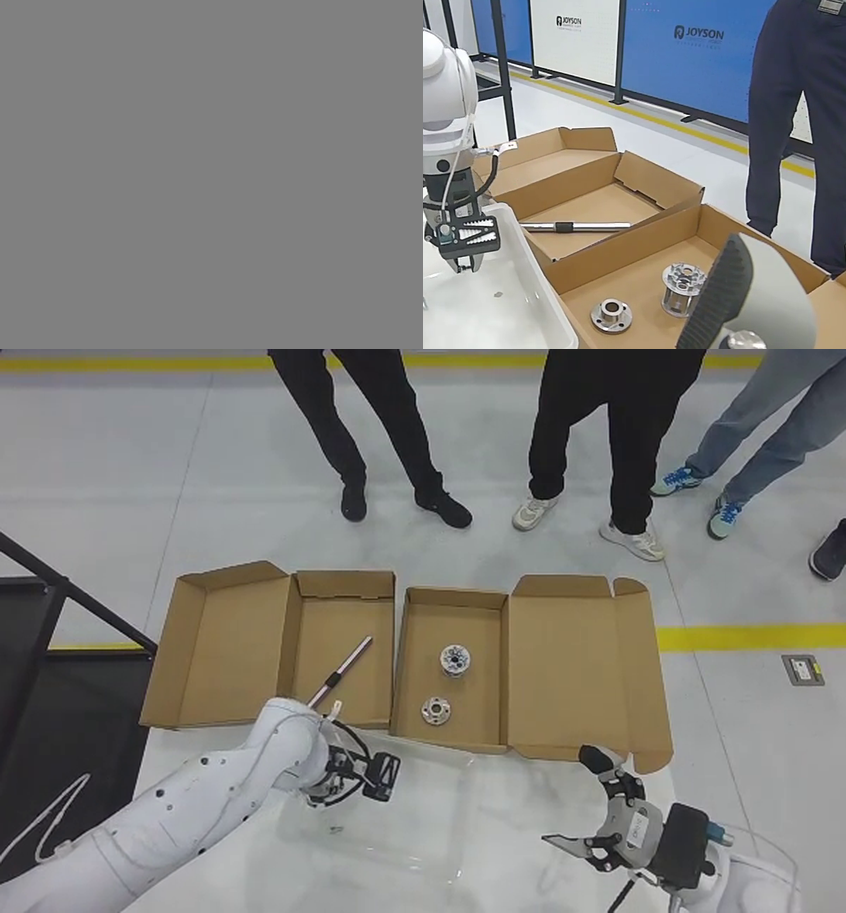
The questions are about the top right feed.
1. Tell me the depth offset from the bin seen at [548, 303] to the surface at [597, 74]. Give it in m. Digits only.
2.77
2. For this image, is the surface at [554, 84] less than 2 m away from the camera?
No.
3. Check which of the surface at [485, 62] and the surface at [566, 121] is farther from the camera.
surface at [485, 62]
4. Which of the surface at [522, 96] and the surface at [625, 333] is at the greater distance from the camera?
surface at [522, 96]
